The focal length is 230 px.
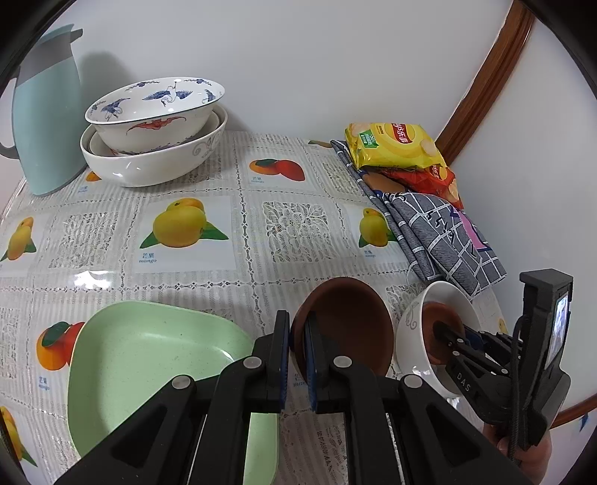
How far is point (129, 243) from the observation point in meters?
0.18

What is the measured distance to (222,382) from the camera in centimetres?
6.5

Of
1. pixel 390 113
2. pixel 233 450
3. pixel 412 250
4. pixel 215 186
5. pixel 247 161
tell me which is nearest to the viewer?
pixel 233 450

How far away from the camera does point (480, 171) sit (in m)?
0.43

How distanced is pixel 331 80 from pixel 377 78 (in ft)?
0.34

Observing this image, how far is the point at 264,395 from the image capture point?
66 mm

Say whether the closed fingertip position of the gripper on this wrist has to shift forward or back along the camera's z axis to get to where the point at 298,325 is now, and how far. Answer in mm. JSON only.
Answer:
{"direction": "back", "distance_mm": 21}

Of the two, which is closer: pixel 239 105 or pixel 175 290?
pixel 175 290

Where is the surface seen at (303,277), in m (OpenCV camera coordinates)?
(0.008, 0.017, 0.227)

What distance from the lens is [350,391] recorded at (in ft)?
0.20

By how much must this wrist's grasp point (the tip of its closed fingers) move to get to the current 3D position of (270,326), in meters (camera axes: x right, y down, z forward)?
(-0.021, 0.022, 0.057)

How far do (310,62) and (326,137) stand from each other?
6.72 inches

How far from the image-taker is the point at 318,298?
120 mm

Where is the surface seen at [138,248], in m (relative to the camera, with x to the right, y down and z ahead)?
(-0.148, -0.010, 0.181)

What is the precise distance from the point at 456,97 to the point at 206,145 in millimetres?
625

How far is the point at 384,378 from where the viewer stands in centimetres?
7.2

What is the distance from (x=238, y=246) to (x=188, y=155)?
109 mm

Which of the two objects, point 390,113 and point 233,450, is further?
point 390,113

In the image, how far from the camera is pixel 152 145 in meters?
0.18

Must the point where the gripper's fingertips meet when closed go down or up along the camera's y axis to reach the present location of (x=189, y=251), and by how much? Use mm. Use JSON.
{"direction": "up", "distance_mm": 42}

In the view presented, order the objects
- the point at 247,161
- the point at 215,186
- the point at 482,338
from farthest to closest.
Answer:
the point at 247,161, the point at 215,186, the point at 482,338

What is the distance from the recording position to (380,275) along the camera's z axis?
26.2cm

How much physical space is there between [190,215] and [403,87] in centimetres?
49.2

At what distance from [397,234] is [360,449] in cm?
30.6

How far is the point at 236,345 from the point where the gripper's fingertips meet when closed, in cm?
4.8

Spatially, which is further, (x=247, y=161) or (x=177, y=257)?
(x=247, y=161)

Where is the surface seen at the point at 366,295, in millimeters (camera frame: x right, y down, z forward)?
(43, 21, 133)
